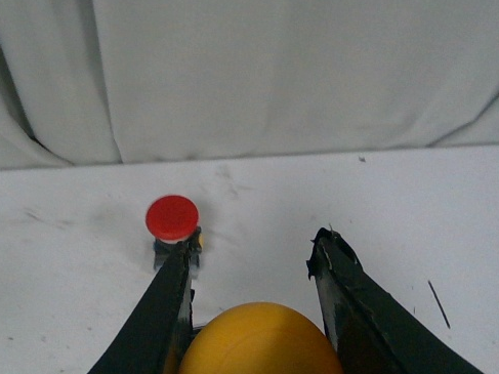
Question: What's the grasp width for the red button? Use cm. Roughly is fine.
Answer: 4cm.

